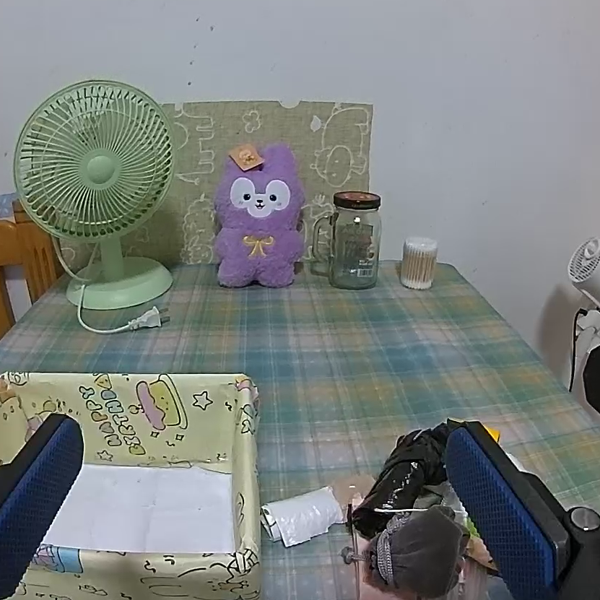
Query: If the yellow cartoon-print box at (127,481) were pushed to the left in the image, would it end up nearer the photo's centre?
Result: no
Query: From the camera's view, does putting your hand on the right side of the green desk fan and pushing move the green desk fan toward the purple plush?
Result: no
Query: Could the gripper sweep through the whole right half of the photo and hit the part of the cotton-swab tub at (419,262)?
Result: yes
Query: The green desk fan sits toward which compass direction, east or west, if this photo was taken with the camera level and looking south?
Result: east
